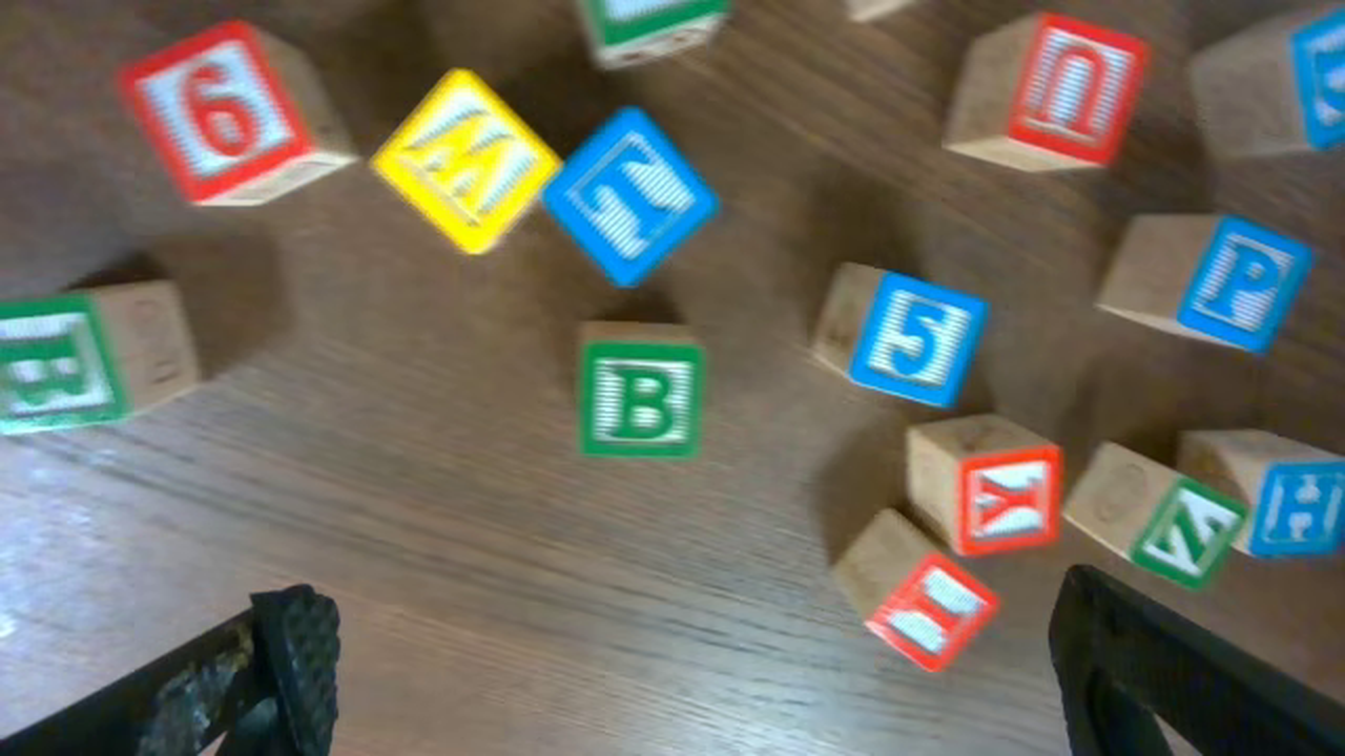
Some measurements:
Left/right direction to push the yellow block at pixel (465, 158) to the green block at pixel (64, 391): left.
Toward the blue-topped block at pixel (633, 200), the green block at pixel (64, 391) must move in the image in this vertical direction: up.
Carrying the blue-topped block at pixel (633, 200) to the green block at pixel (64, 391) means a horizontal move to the left in the frame.
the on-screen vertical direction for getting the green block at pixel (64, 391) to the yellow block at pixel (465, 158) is up
